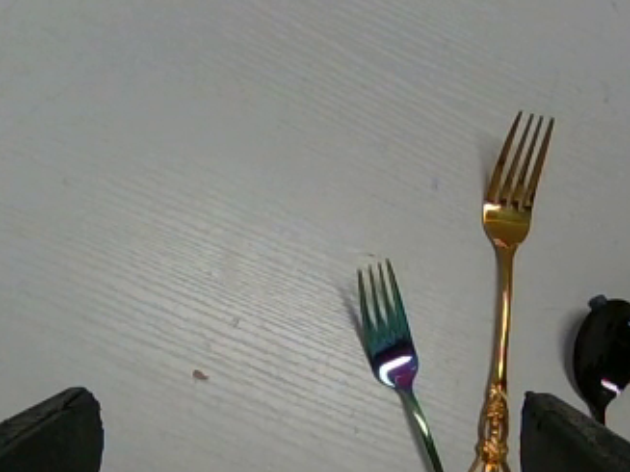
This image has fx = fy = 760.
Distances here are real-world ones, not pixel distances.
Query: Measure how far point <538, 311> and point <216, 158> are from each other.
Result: 17.8 cm
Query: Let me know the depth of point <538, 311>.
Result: 38.4 cm
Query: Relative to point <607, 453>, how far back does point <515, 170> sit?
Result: 29.5 cm
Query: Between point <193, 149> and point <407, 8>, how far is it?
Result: 14.0 cm
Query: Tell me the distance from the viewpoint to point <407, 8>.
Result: 41.1 cm
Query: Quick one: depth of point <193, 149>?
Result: 36.4 cm
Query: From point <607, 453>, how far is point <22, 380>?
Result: 27.5 cm
